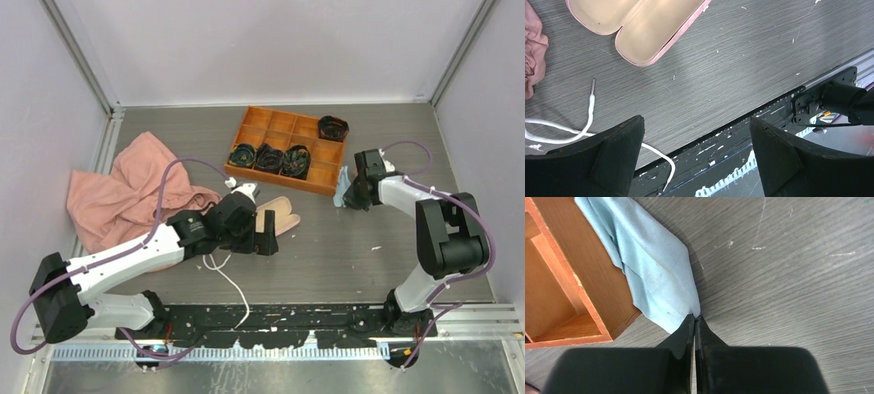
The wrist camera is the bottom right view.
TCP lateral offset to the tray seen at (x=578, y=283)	left by 6.7 cm
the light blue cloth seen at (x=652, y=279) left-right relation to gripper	left
